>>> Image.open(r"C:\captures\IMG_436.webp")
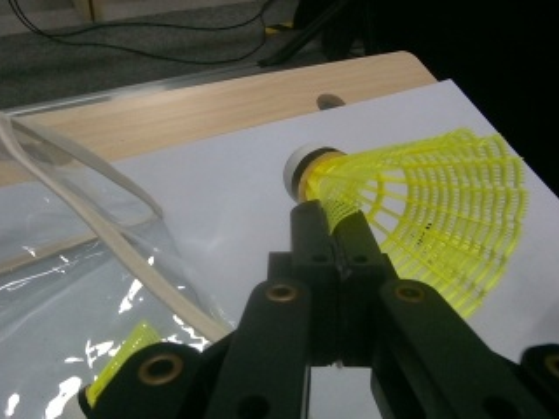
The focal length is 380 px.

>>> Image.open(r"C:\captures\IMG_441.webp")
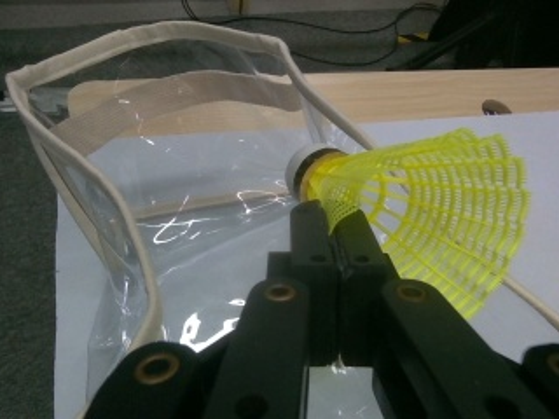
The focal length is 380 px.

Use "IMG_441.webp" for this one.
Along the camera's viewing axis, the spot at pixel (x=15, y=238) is 98.8 centimetres out.
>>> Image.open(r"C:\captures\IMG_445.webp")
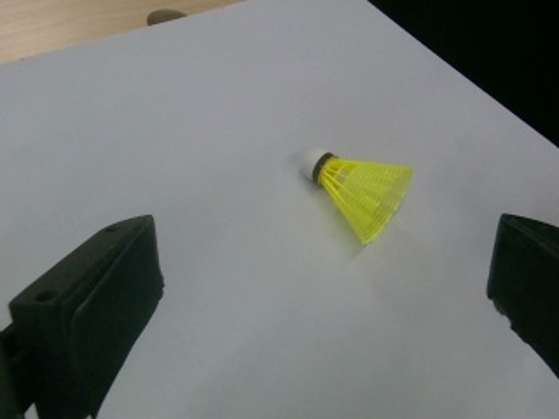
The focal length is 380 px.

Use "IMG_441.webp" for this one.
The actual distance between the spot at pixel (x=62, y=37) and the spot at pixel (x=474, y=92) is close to 137.5 centimetres.
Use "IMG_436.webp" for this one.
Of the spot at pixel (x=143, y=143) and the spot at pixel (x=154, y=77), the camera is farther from the spot at pixel (x=154, y=77).
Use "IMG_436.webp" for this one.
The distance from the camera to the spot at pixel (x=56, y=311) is 32.1 centimetres.
